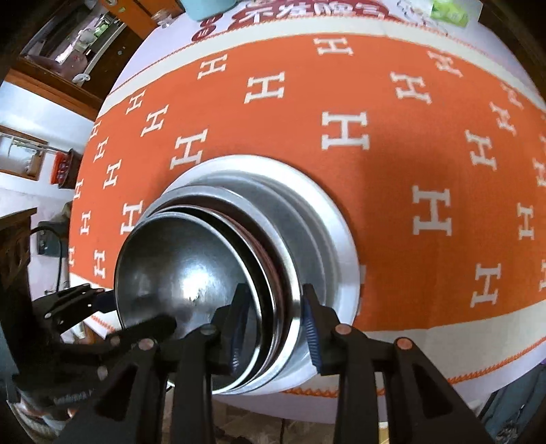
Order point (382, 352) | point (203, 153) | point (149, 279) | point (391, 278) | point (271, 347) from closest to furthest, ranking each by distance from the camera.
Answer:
point (382, 352), point (271, 347), point (149, 279), point (391, 278), point (203, 153)

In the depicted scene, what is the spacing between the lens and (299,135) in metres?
0.182

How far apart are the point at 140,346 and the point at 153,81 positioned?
1.388ft

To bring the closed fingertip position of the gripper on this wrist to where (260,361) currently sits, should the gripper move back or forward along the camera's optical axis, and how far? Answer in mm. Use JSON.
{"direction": "back", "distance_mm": 32}

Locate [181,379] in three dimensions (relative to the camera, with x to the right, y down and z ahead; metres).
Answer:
(-0.029, 0.045, 0.049)

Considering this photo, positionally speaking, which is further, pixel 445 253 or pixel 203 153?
pixel 203 153

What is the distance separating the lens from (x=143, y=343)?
6.4cm

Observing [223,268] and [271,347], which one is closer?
[271,347]

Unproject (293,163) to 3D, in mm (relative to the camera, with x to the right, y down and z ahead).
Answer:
(18, -65, 182)

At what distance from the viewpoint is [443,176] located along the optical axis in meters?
0.144

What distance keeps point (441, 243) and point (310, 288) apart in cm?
13.5

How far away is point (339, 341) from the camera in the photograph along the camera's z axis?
0.073 m

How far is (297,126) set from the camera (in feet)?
0.602

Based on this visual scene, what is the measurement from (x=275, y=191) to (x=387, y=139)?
0.119 meters

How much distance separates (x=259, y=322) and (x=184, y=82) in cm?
33.4

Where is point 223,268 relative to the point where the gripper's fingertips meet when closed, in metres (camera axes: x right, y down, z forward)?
(-0.035, -0.014, 0.006)

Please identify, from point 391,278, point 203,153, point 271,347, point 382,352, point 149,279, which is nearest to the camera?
point 382,352

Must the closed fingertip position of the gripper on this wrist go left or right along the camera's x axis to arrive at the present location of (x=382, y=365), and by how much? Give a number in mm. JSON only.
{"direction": "right", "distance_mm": 43}

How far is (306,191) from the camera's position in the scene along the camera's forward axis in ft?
0.519

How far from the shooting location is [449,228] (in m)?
0.141

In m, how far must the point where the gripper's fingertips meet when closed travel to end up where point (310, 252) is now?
0.043

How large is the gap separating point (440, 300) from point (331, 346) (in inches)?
5.73

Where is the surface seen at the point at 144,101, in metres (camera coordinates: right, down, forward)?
(-0.227, -0.233, 0.256)

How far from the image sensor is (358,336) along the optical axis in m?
0.073

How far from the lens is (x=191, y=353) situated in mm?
62

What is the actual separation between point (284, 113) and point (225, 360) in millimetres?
213
